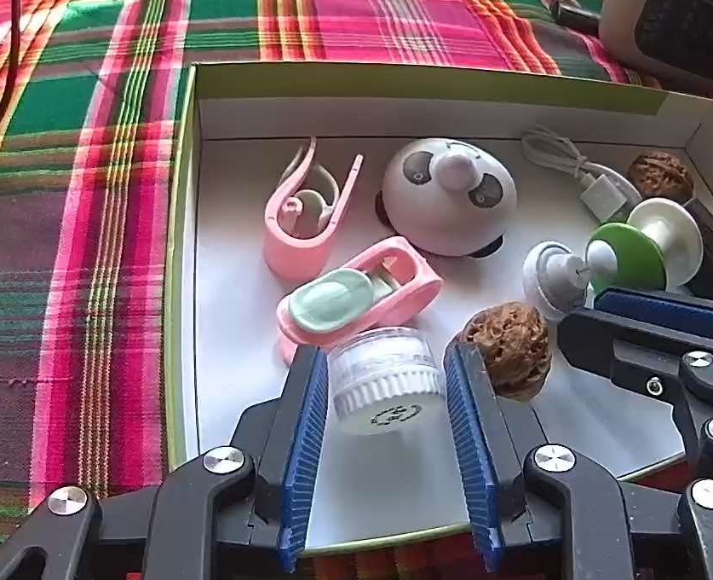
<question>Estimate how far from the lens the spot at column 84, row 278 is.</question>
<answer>The picture puts the spot at column 84, row 278 at a depth of 15.0 centimeters.</answer>
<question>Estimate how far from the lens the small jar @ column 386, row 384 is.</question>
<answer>The picture puts the small jar @ column 386, row 384 at a depth of 11.7 centimeters.</answer>
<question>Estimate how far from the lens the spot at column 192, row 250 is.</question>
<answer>The picture puts the spot at column 192, row 250 at a depth of 15.0 centimeters.</answer>
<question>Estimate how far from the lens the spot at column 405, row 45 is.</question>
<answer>The picture puts the spot at column 405, row 45 at a depth of 23.9 centimeters.</answer>
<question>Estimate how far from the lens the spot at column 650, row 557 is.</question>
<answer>The picture puts the spot at column 650, row 557 at a depth of 6.5 centimeters.</answer>
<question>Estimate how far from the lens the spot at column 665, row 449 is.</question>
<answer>The picture puts the spot at column 665, row 449 at a depth of 14.3 centimeters.</answer>
